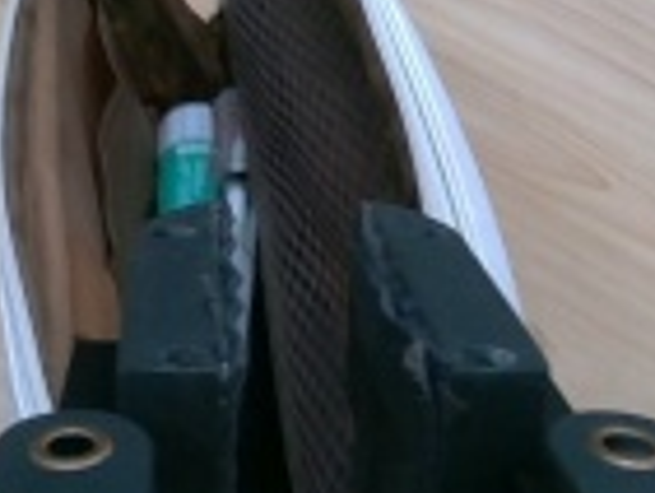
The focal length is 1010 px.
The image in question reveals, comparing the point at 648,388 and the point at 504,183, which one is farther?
the point at 504,183

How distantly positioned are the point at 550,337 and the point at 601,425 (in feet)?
0.726

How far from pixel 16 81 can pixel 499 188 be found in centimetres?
17.1

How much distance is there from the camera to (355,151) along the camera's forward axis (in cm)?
22.3

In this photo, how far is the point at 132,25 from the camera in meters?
0.306

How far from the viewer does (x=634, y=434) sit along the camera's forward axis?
76 millimetres

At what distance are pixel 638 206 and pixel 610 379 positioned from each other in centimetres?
6.4

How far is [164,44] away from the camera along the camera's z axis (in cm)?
31.5

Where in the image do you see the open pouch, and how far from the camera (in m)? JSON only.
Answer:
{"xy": [34, 137], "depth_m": 0.203}

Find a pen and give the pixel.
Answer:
(188, 155)

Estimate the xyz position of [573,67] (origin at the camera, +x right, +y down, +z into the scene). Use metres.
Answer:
(0.084, -0.062, 0.362)

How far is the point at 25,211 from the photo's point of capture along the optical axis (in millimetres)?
184

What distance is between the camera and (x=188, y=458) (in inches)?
2.99

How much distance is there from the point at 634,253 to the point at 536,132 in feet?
0.177

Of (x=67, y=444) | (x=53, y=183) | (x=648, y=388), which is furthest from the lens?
(x=648, y=388)

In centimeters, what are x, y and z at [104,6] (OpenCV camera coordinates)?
(-6.6, -7.1, 29.2)

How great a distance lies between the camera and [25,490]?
0.065 meters

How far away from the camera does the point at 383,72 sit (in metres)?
0.197

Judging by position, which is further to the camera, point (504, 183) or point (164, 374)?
point (504, 183)
